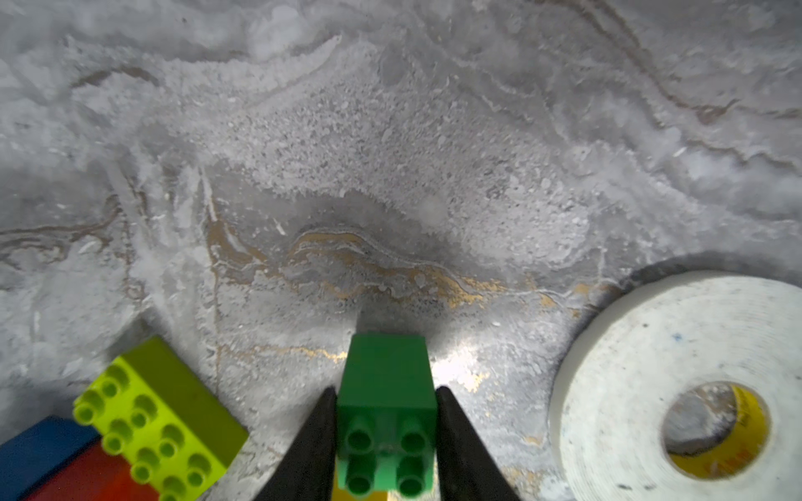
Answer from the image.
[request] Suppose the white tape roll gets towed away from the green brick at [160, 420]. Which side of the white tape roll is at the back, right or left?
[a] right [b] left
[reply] b
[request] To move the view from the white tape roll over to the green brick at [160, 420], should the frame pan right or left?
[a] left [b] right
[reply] a
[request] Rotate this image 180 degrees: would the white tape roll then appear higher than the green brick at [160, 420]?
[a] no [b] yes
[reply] a
